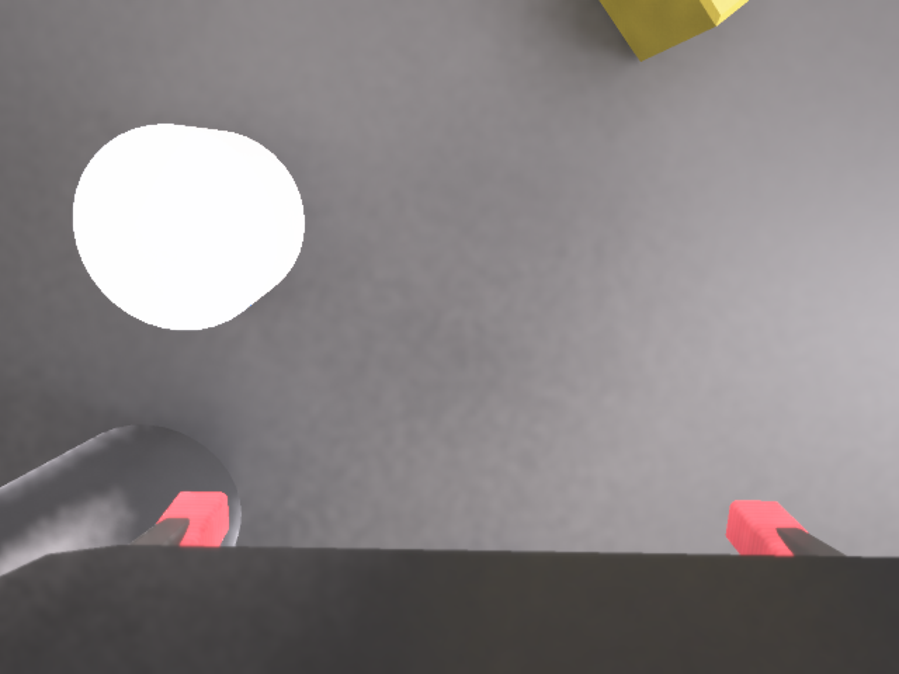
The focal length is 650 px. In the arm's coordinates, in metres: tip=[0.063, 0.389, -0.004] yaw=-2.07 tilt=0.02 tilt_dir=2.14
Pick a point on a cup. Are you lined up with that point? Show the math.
Cup: pixel (14, 532)
Going straight down, the gripper lands at: (461, 375)
Error right in the image ≈ -0.095 m
Error up in the image ≈ -0.010 m
Image right, in the arm's axes = (cos(yaw), sin(yaw)) = (cos(-2.07), sin(-2.07)) = (-0.479, -0.878)
Image up, in the arm's axes = (-sin(yaw), cos(yaw)) = (0.878, -0.479)
Move = error right · image right + error up · image up = -0.095 · (-0.479, -0.878) + (-0.010) · (0.878, -0.479) = (0.037, 0.088) m
Target = tip + move = (0.063, 0.389) + (0.037, 0.088) = (0.100, 0.477) m
Length of the move = √(0.037² + 0.088²) = 0.095 m
Lined up (within 0.02 m)? 0.095 ≥ 0.02, so no
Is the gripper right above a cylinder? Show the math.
Cylinder: pixel (186, 223)
Going straight down, the gripper lands at: (461, 375)
Error right in the image ≈ -0.071 m
Error up in the image ≈ 0.050 m
Image right, in the arm's axes = (cos(yaw), sin(yaw)) = (cos(-2.07), sin(-2.07)) = (-0.479, -0.878)
Image up, in the arm's axes = (-sin(yaw), cos(yaw)) = (0.878, -0.479)
Move = error right · image right + error up · image up = -0.071 · (-0.479, -0.878) + 0.050 · (0.878, -0.479) = (0.078, 0.038) m
Target = tip + move = (0.063, 0.389) + (0.078, 0.038) = (0.141, 0.427) m
Length of the move = √(0.078² + 0.038²) = 0.087 m
Lined up (within 0.02 m)? 0.087 ≥ 0.02, so no
